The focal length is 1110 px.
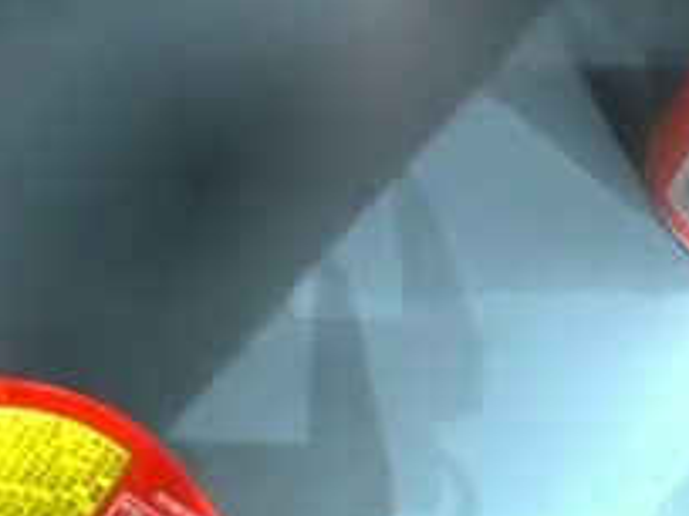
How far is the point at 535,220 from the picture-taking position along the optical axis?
317mm

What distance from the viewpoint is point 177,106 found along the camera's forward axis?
0.328 metres

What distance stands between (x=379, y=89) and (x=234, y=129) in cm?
4.5

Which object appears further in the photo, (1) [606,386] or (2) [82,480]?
(1) [606,386]

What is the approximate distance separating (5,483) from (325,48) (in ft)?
0.621

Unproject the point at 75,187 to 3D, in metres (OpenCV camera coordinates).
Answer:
(-0.080, -0.021, 0.318)

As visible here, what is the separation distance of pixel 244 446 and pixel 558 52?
0.149 meters

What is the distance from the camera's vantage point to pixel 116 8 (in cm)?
34.0

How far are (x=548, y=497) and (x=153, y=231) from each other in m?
0.127

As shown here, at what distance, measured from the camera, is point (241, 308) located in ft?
1.005

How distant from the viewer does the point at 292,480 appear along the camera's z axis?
29.0 cm

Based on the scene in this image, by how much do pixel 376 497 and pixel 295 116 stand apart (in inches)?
4.41

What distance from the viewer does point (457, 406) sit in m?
0.298

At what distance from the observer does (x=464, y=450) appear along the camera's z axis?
0.295 meters

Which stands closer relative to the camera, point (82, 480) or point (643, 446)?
point (82, 480)

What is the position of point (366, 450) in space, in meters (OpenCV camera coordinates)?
(0.004, 0.049, 0.294)

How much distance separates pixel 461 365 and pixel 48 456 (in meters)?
0.141

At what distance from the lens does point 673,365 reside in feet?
0.997

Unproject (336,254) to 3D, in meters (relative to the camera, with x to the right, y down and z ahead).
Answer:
(-0.003, -0.001, 0.312)

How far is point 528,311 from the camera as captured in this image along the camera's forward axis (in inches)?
12.12
